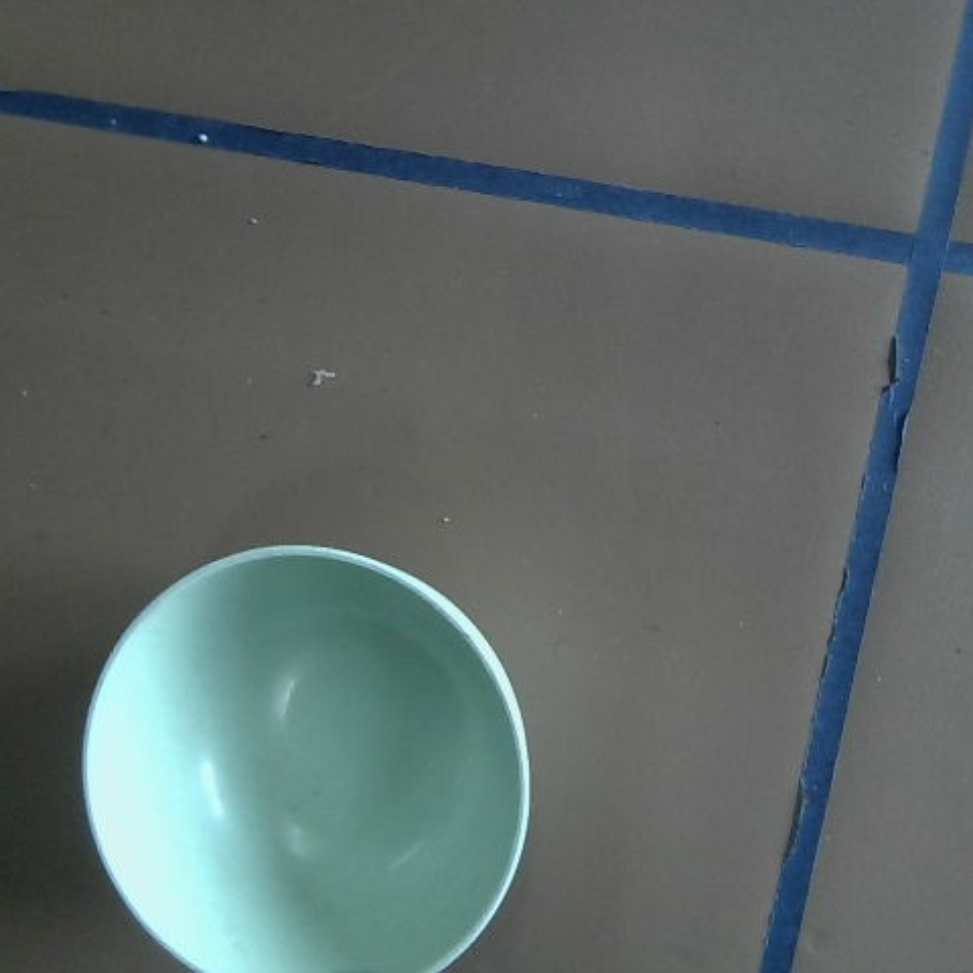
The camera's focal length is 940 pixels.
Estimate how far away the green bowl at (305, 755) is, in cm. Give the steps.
Physical size ≈ 13.3 cm
Opposite edges: (84, 759), (526, 759)
Apparent size = 526 - 84 = 442 px
Distance from the camera = focal length × physical size / apparent size = 940 × 13.3 / 442 = 28.3 cm
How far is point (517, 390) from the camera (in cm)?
31.5
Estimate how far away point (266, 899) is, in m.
0.297
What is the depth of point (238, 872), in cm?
29.8
